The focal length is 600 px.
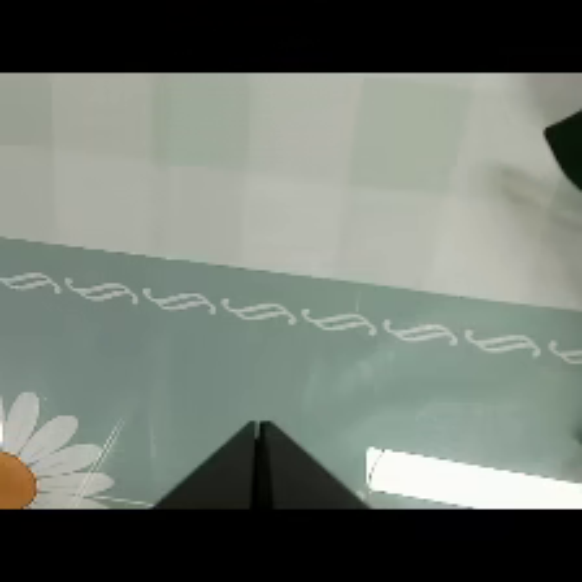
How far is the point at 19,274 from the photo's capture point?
0.284 m

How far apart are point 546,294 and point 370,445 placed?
110 millimetres

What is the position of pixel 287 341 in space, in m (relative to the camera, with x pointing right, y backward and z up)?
(0.017, -0.286, -0.009)

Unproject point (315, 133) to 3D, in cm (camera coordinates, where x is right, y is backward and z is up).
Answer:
(2.6, -24.4, 7.8)

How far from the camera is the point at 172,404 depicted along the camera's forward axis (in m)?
0.304

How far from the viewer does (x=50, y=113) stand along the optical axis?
25.0 centimetres

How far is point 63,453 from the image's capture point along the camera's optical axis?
1.059 feet

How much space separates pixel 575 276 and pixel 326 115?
12.8 centimetres

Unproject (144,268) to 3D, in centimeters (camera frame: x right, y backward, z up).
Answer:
(-5.0, -27.6, 2.5)

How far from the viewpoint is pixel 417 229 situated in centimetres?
25.7

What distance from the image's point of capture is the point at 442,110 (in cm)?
23.6

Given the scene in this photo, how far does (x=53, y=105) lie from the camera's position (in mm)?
249

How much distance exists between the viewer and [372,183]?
25.0 centimetres

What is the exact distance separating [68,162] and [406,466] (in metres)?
0.220

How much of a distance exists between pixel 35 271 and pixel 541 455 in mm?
262

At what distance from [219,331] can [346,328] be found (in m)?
0.060

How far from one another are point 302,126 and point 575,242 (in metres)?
0.125

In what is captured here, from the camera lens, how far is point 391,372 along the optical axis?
0.288 m
